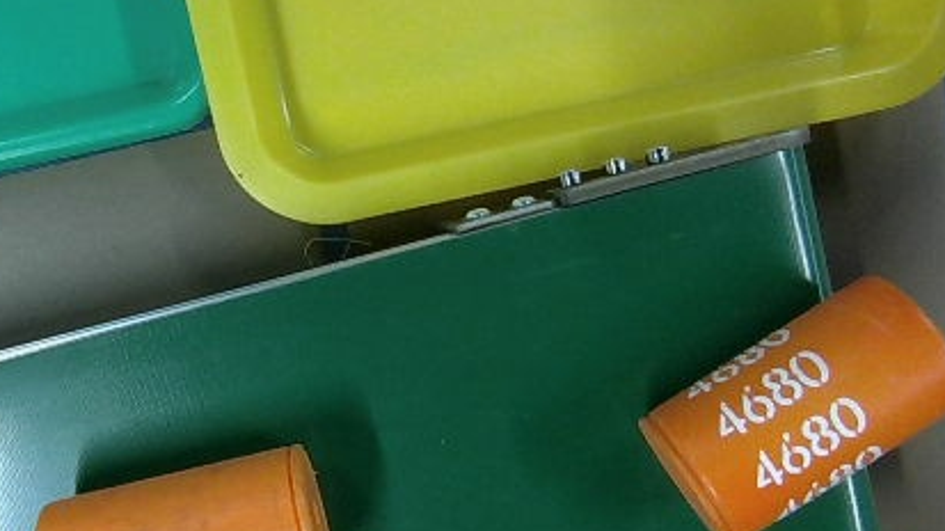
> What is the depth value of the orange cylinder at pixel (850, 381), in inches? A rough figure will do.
About 13 in from the camera.
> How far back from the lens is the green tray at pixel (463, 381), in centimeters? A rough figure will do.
Looks like 34 cm.
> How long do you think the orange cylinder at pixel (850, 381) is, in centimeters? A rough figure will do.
I'd guess 9 cm.
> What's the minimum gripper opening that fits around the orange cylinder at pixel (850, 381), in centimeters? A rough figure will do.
Close to 5 cm.
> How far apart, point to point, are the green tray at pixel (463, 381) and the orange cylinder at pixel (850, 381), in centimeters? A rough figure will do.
Best guess: 12 cm.
